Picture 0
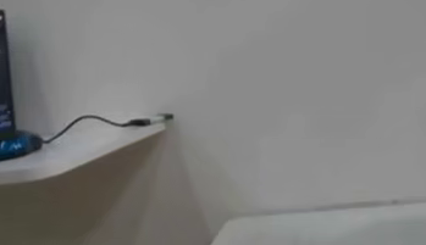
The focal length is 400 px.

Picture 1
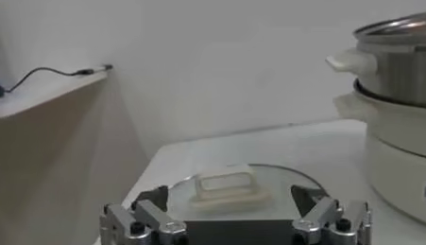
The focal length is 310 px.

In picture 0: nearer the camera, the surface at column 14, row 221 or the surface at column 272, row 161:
The surface at column 272, row 161.
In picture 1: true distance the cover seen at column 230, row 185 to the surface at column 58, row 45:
58.3 cm.
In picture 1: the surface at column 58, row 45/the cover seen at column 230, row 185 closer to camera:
The cover seen at column 230, row 185.
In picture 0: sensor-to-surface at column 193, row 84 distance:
78.6 cm.
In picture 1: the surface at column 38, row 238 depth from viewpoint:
93.3 cm.
